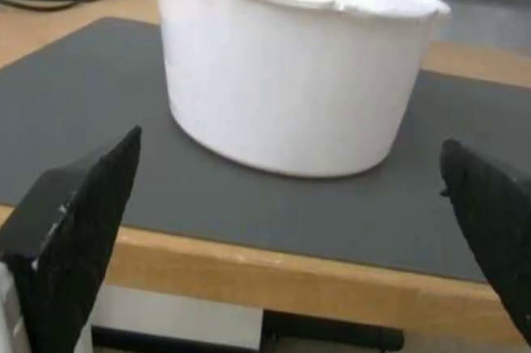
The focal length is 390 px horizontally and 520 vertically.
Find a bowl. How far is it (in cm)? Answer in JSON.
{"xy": [292, 78], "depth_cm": 24.1}
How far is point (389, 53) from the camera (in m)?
0.25
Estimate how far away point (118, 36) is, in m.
0.50
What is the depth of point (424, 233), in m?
0.25
